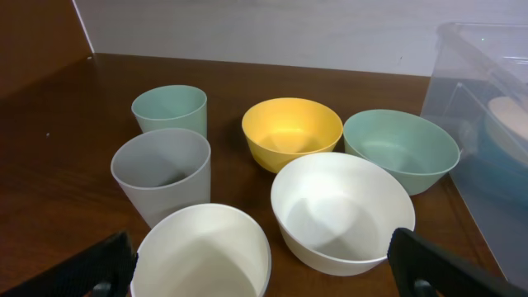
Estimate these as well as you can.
Q: In which lateral direction, left or right, does the white cup at 160,166 sit relative to the gripper?
A: Left.
Q: Along the approach direction, how far is the white cup at 160,166 past the fingertips? Give it in mm.
A: ~154 millimetres.
